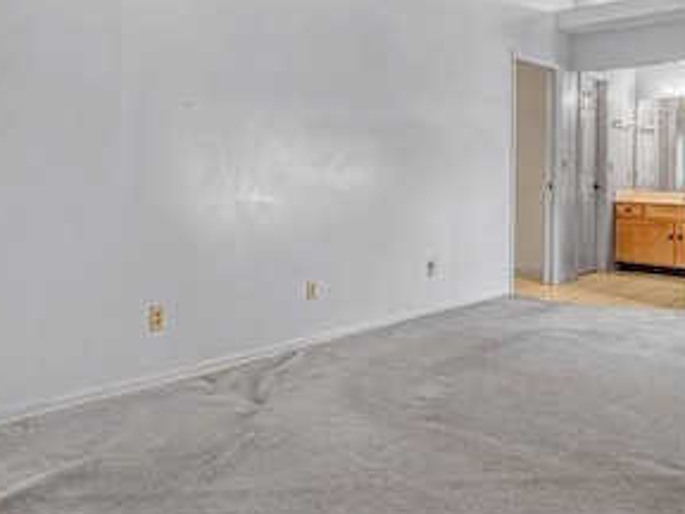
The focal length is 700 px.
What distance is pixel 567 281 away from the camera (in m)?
7.14

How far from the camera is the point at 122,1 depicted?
3.08 m

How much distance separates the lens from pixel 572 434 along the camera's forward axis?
312 centimetres

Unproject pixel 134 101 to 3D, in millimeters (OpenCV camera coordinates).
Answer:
(-996, -746, 3199)

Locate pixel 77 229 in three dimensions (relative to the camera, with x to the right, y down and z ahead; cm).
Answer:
(-119, -13, 306)

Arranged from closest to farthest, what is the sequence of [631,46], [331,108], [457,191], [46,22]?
[46,22] < [331,108] < [457,191] < [631,46]

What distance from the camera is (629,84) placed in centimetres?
850

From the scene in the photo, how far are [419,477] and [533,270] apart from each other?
5.04 m

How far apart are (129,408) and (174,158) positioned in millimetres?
1192

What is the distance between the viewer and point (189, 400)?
10.8 ft

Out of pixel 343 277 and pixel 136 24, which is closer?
pixel 136 24

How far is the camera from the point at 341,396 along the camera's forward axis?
346 cm

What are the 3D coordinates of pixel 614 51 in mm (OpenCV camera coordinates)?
(2642, -2038, 6844)

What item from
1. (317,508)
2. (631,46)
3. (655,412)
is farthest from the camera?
(631,46)

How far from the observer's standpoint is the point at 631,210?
7.84 m

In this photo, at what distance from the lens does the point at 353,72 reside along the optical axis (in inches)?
174

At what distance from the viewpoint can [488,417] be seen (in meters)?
3.28

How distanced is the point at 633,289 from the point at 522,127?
1867 millimetres

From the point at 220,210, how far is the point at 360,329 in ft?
4.78

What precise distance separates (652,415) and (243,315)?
2044mm

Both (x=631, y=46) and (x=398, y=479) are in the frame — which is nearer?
(x=398, y=479)

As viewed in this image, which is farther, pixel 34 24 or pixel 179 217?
pixel 179 217

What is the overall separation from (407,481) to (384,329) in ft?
7.32
